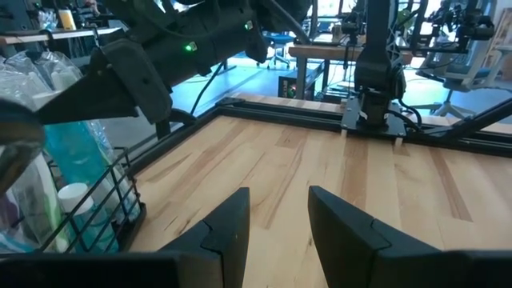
Query: How far does the hand need to go straight ahead to be even with the blue bottle at (x=72, y=193) in m? A rough figure will do.
Result: roughly 0.10 m
Query: In the wrist view, how should the gripper be shifted to sit in line with the blue bottle at (x=72, y=193) in m? A rough figure will do.
Result: 0.17 m left, 0.06 m down
